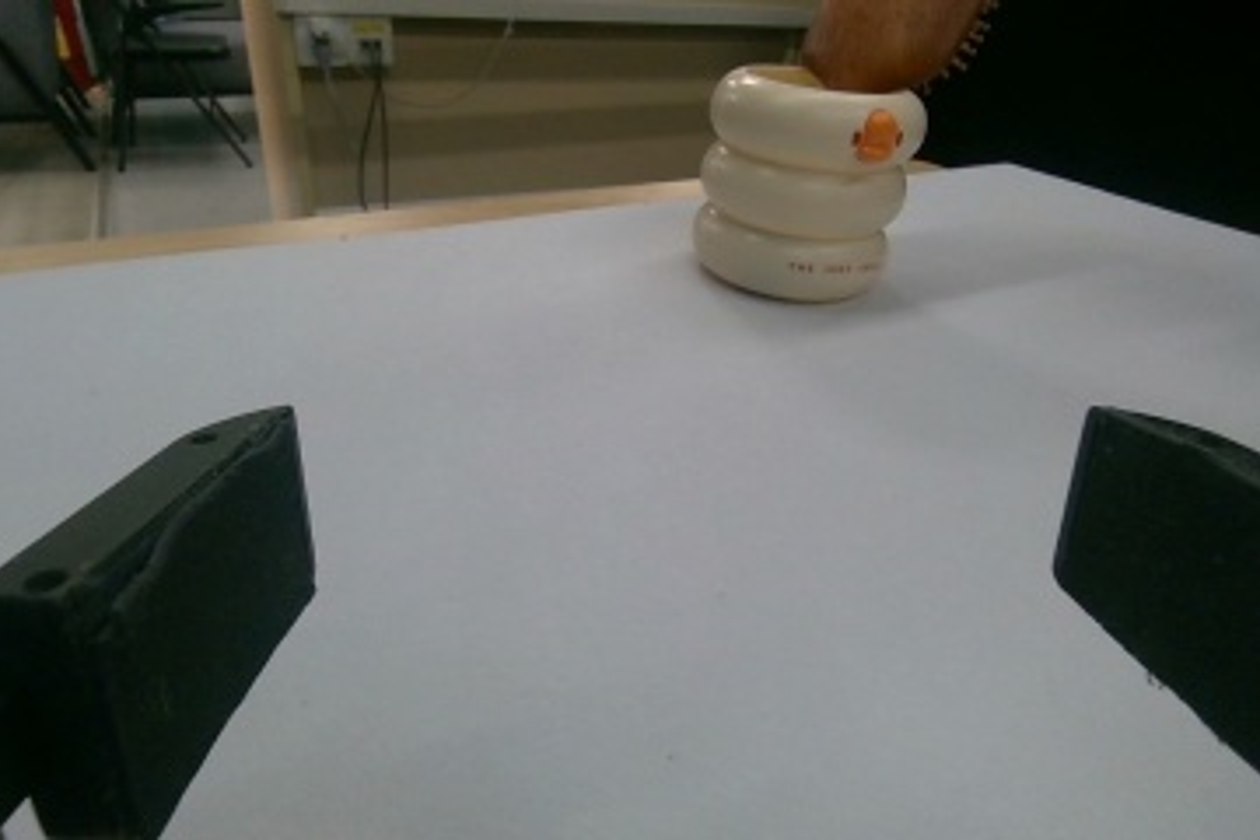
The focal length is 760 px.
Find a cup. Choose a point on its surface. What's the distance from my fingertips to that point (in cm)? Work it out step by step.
Where the fingertips would meet: at (670, 434), depth ≈ 11.2 cm
Cup: at (806, 180), depth ≈ 35.3 cm
Forward = object depth - fingertip depth = 35.3 - 11.2 = 24.1 cm
Right of the fingertips ≈ 8.5 cm
Down from the fingertips ≈ -11.4 cm
Straight-line distance = sqrt(forward^2 + right^2 + down^2) = sqrt(24.1^2 + 8.5^2 + (-11.4)^2) = 28.0 cm
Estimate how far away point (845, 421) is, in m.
0.298
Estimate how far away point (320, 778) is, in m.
0.161
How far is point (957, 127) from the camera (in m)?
1.232
